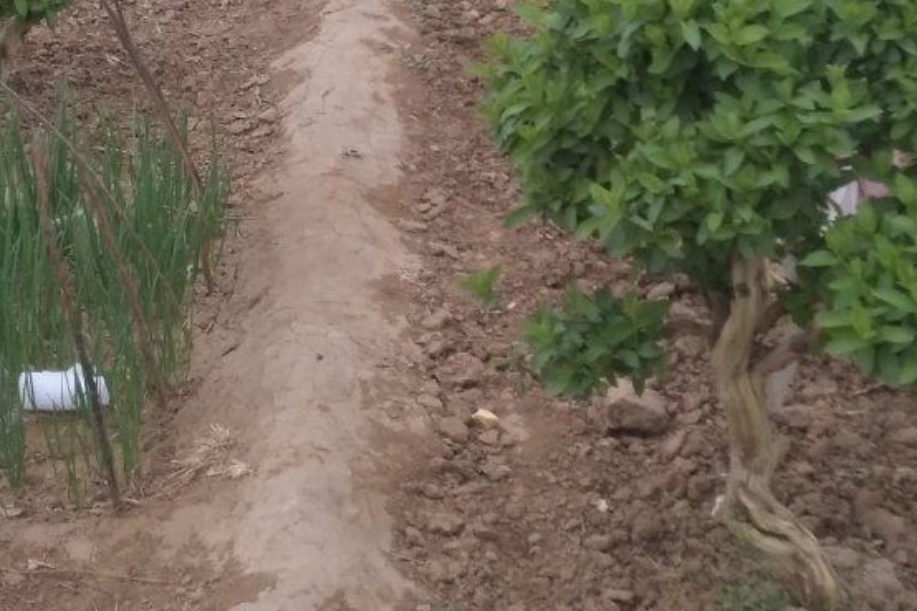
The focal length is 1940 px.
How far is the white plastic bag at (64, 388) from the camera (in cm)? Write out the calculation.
Edge pixels: (18, 396), (106, 383)
Physical size ≈ 23.6 cm
Size in the image = √((106 − 18)² + (396 − 383)²) = 89 px
Distance from the camera = focal length × physical size ÷ size in the image = 1940 × 23.6 ÷ 89 = 514.4 cm
